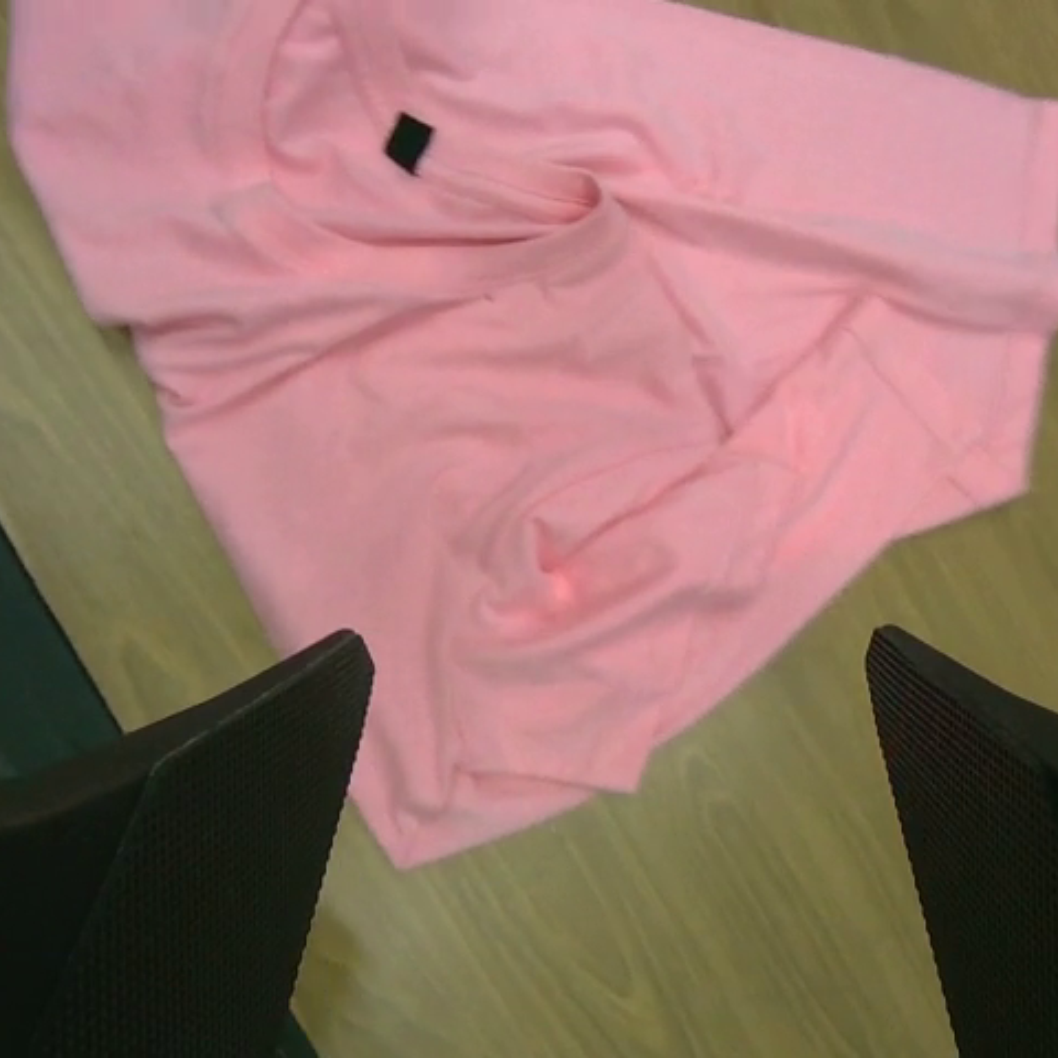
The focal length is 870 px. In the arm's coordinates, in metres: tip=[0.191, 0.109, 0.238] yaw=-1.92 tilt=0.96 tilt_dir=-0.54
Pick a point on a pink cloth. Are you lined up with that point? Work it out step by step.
Pink cloth: at (560, 408)
Where the gripper would land if lowered vertically: (500, 613)
Error right in the image ~ 0.025 m
Error up in the image ~ 0.088 m
Image right, in the arm's axes = (cos(yaw), sin(yaw)) = (cos(-1.92), sin(-1.92)) = (-0.342, -0.940)
Image up, in the arm's axes = (-sin(yaw), cos(yaw)) = (0.940, -0.342)
Move = error right * image right + error up * image up = 0.025 * (-0.342, -0.940) + 0.088 * (0.940, -0.342) = (0.074, -0.054) m
Goal = tip + move = (0.191, 0.109) + (0.074, -0.054) = (0.265, 0.055) m
Length of the move = sqrt(0.074**2 + (-0.054)**2) = 0.092 m
Lined up (within 0.02 m)? 0.092 >= 0.02, so no
